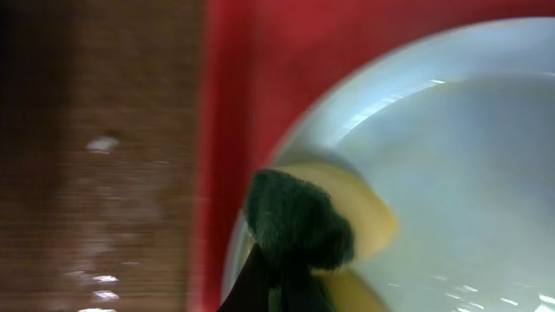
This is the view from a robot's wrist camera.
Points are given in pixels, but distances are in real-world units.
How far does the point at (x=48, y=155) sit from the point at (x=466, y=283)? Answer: approx. 18.1cm
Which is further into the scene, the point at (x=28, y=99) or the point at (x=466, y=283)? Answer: the point at (x=28, y=99)
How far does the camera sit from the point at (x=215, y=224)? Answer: approx. 11.9cm
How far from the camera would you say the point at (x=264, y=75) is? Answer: approx. 11.7cm
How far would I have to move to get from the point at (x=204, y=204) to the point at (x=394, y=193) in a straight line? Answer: approx. 7.6cm
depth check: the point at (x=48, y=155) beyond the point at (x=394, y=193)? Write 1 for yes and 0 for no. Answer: 1
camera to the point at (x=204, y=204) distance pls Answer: approx. 11.9cm
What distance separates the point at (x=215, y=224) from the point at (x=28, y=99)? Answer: approx. 10.4cm
